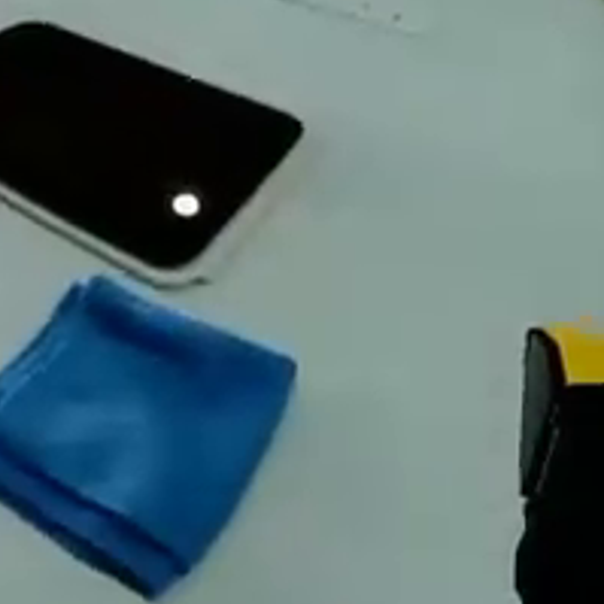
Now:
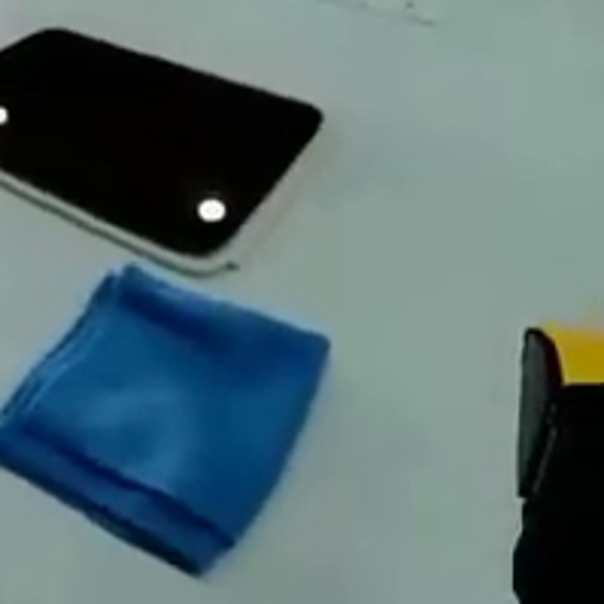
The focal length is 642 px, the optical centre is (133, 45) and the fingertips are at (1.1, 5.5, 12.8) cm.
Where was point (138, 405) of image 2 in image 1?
[99, 422]
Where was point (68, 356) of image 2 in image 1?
[30, 368]
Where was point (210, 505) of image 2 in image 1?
[167, 529]
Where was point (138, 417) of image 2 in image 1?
[99, 435]
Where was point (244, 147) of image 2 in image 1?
[221, 155]
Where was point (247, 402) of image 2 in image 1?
[210, 424]
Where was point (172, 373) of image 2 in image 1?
[136, 390]
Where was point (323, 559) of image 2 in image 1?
[285, 584]
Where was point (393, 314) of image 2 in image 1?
[370, 326]
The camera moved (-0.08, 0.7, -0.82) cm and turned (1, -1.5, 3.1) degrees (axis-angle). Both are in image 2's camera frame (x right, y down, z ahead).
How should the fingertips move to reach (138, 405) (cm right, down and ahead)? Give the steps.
In image 1: (99, 422)
Lens distortion: too large to triangulate
Depth ≈ 19.9 cm
Right of the camera ≈ 0.2 cm
Down from the camera ≈ 12.6 cm
Offset = (right, down, depth) - fingertips = (0.2, 12.6, 19.9) - (1.1, 5.5, 12.8) = (-0.9, 7.1, 7.1) cm
Between the fingers? no
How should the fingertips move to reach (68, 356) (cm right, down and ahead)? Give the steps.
In image 1: (30, 368)
Lens distortion: too large to triangulate
Depth ≈ 22.0 cm
Right of the camera ≈ -2.4 cm
Down from the camera ≈ 11.7 cm
Offset = (right, down, depth) - fingertips = (-2.4, 11.7, 22.0) - (1.1, 5.5, 12.8) = (-3.5, 6.2, 9.2) cm
Between the fingers? no
